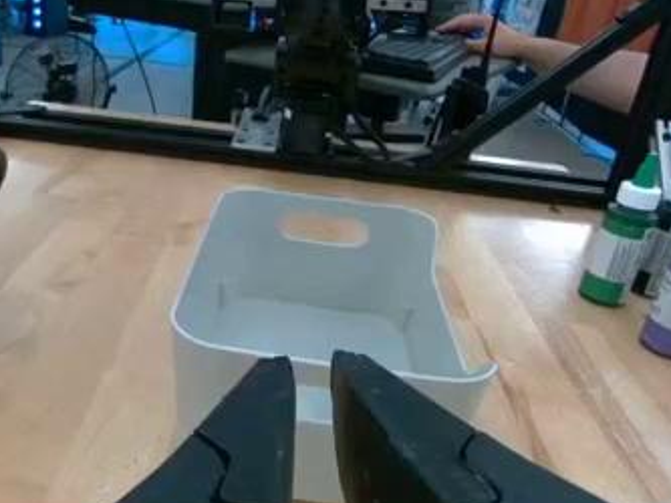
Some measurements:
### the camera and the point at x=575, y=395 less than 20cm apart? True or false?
False.

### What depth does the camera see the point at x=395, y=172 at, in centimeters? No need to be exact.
Maybe 76cm.

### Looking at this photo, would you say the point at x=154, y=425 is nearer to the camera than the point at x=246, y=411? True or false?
False.

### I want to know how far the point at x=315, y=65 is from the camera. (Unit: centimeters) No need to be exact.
The camera is 69cm from the point at x=315, y=65.

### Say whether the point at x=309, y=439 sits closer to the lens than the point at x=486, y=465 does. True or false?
False.

